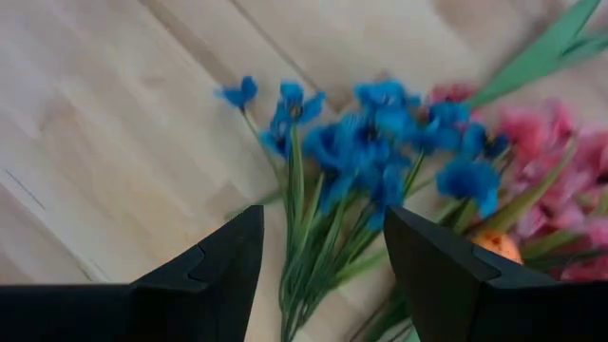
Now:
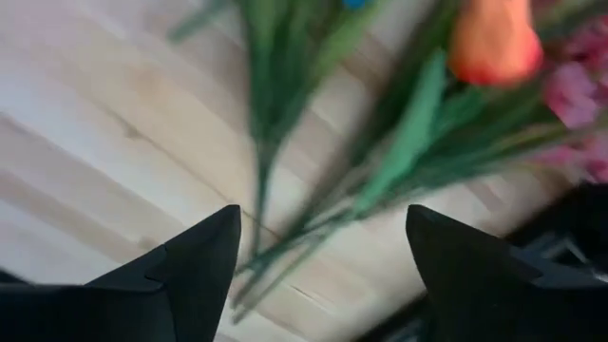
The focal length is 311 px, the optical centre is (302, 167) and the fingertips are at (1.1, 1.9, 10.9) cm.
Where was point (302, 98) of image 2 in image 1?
[324, 292]
